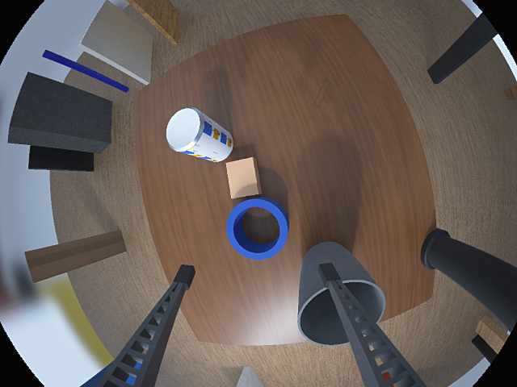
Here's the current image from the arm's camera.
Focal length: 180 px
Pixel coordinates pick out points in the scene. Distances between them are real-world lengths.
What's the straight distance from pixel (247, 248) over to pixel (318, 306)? roughly 0.154 m
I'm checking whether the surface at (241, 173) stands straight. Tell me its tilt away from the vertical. roughly 90°
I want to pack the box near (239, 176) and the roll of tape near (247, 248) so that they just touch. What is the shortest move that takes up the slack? roughly 0.005 m
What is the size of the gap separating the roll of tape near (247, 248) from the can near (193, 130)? roughly 0.091 m
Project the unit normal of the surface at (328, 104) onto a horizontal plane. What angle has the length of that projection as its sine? roughly 0°
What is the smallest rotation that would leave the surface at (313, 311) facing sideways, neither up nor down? roughly 1°
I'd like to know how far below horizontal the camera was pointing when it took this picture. roughly 78°
